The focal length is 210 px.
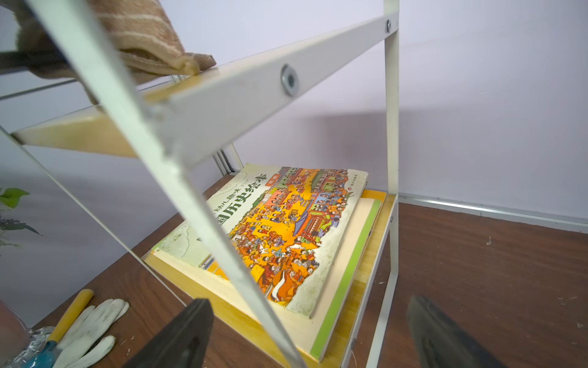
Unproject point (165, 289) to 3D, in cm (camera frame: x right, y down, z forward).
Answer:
(-29.0, 21.9, 45.5)

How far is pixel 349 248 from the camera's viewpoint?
8.21 inches

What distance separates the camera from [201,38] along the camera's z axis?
562mm

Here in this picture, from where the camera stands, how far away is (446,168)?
42.3 centimetres

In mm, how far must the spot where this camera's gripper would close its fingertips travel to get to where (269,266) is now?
121

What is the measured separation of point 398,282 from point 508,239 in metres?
0.212

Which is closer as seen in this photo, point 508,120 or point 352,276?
point 352,276

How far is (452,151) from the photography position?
15.81 inches

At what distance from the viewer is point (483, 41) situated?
30.1 cm

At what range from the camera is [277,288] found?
190 millimetres

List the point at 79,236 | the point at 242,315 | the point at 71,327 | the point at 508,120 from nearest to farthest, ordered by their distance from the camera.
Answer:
the point at 242,315, the point at 508,120, the point at 71,327, the point at 79,236

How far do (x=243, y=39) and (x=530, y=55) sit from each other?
526mm

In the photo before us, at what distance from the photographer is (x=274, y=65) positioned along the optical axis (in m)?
0.064

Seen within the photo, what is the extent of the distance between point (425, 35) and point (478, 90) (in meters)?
0.120

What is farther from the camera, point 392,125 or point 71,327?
point 71,327

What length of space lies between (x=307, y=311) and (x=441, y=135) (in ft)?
1.307

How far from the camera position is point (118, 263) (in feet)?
1.909

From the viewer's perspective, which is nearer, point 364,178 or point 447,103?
point 364,178

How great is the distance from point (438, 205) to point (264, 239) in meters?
0.411

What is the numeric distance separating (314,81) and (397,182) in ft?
0.711

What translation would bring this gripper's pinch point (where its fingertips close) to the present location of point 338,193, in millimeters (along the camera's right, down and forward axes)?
(55, -38, 176)

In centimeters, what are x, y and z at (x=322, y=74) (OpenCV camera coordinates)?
(1.1, -4.2, 8.5)

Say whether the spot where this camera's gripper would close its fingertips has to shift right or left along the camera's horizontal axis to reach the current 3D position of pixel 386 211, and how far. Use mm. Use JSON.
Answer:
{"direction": "right", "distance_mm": 109}

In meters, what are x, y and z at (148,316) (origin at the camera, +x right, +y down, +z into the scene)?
(-0.296, 0.249, 0.411)

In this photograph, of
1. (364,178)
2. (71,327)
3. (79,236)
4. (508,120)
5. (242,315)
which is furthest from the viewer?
(79,236)

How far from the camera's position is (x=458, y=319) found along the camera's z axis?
28.9cm

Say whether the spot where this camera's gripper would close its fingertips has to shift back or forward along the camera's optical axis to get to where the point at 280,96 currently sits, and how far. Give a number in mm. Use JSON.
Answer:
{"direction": "back", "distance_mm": 27}
